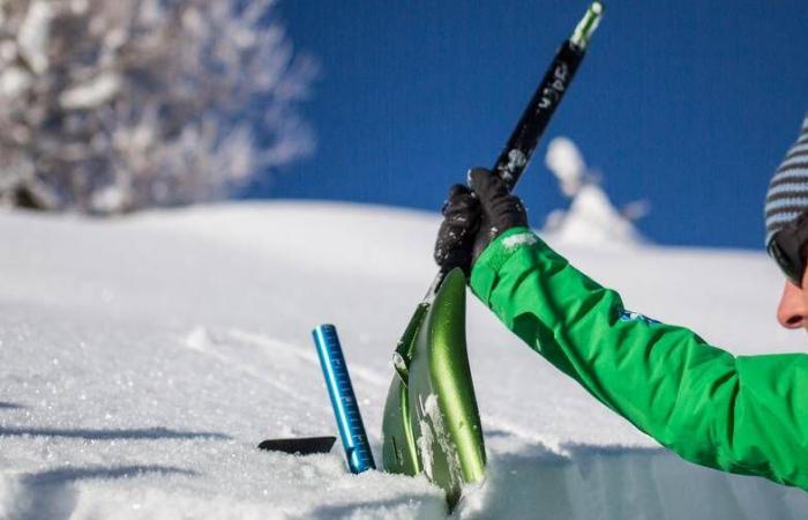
<question>What is the distance between the camera and the black glove at <476, 220>? No need to be exact. Tell me briefly.</question>
<answer>I'd say 131 centimeters.</answer>
<question>Give me the depth of the point at <494, 282>. No need to be exact. Tell me briefly.</question>
<answer>It's 125 centimeters away.</answer>
<question>Depth estimate for the point at <461, 420>, please. No need to be exact. Tell me briefly.</question>
<answer>119 centimeters or so.</answer>
<question>Tell me if the point at <612, 307> is beyond 200 centimeters from the camera.</question>
<answer>No</answer>
<question>Distance of the black glove at <476, 220> relative to the point at <783, 400>? No need to be exact. Tell me briefly.</question>
<answer>My estimate is 39 centimeters.</answer>
<question>Tell me the distance between the camera and the point at <783, 400>. No need to be exact. Tell me briefly.</question>
<answer>Roughly 110 centimeters from the viewpoint.</answer>
<question>Now find how far the point at <494, 282> is from the point at <612, 307>. No need to be exact. Tell me briefly.</question>
<answer>It comes to 13 centimeters.</answer>
